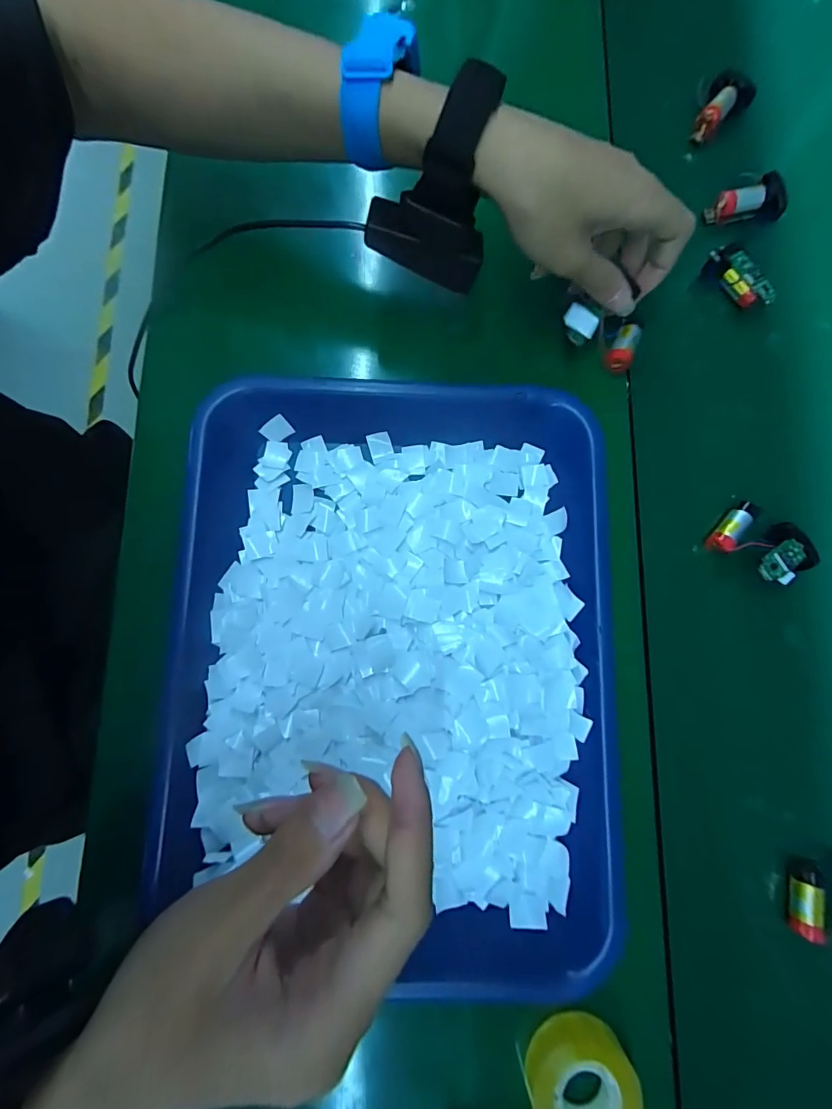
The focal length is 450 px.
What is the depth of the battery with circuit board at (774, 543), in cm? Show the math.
Edges: (718, 518), (811, 569)
Actual span ≈ 6.7 cm
Span in pixels = √((811 − 718)² + (569 − 518)²) = 106 px
Distance = focal length × actual span / span in pixels = 450 × 6.7 / 106 = 28.4 cm
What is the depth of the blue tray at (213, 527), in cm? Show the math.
Edges: (398, 384), (398, 1001)
Actual span ≈ 37.0 cm
Span in pixels = 1001 − 384 = 617 px
Distance = focal length × actual span / span in pixels = 450 × 37.0 / 617 = 27.0 cm
